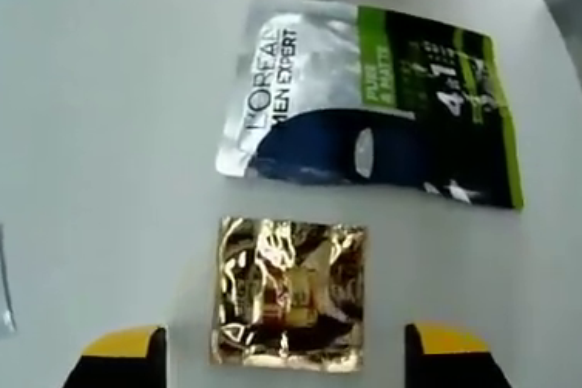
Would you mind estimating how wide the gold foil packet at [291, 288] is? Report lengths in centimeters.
6.2 cm.
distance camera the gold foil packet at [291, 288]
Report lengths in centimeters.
13.1 cm.
